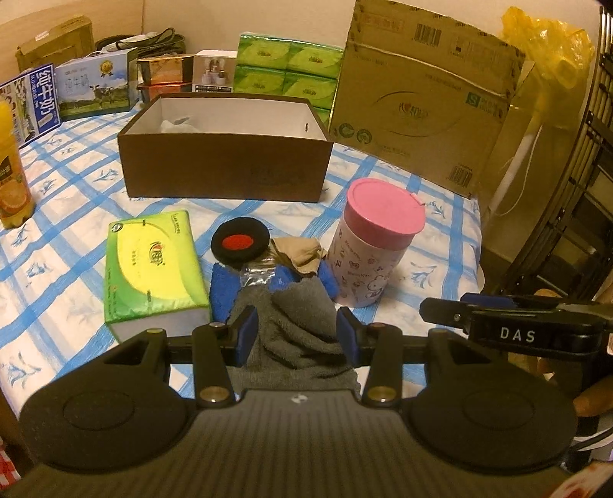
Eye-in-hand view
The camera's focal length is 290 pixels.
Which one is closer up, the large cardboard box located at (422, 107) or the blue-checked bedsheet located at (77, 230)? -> The blue-checked bedsheet.
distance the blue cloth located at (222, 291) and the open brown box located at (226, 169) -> 201 mm.
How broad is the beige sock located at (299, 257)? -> 58 mm.
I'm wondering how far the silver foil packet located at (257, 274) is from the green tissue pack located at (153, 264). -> 133 mm.
